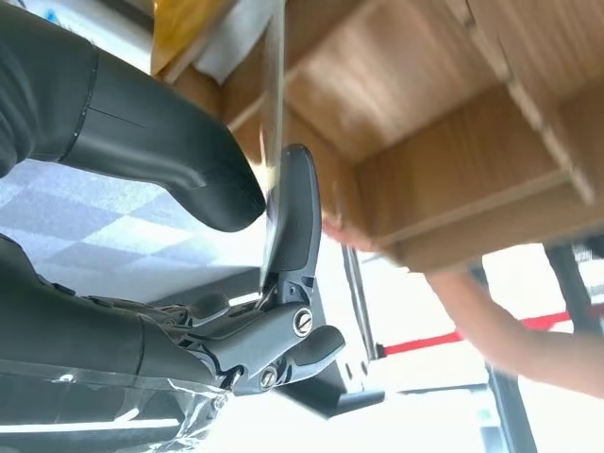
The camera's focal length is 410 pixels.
camera range to the wooden desk near column 460, row 113	21.1 cm
farther of the spot at pixel column 575, row 33 and the spot at pixel column 423, row 361	the spot at pixel column 423, row 361
the spot at pixel column 58, row 234 vs the spot at pixel column 331, row 143 nearer	the spot at pixel column 331, row 143
the spot at pixel column 475, row 371 compared to the spot at pixel column 447, row 153, nearer	the spot at pixel column 447, row 153
sensor-to-spot at pixel column 596, row 105 distance	19.7 cm
distance the spot at pixel column 58, row 234 to the wooden desk near column 460, row 113	258.3 cm
spatial distance the spot at pixel column 423, row 361 to the spot at pixel column 447, row 153	385.5 cm
